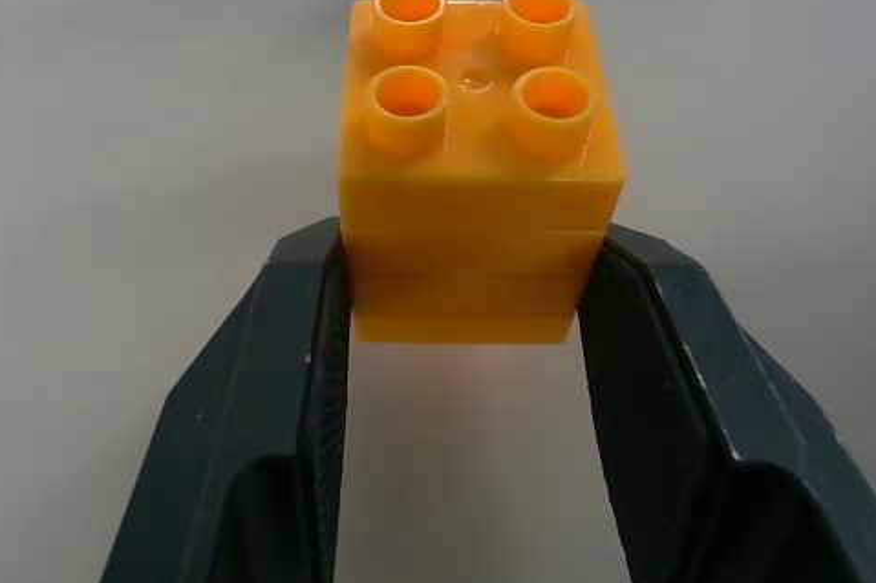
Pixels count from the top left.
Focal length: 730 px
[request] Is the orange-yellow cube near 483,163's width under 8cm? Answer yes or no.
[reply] yes
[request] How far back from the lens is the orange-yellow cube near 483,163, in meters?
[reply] 0.082m
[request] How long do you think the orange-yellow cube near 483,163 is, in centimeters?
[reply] 4.6cm
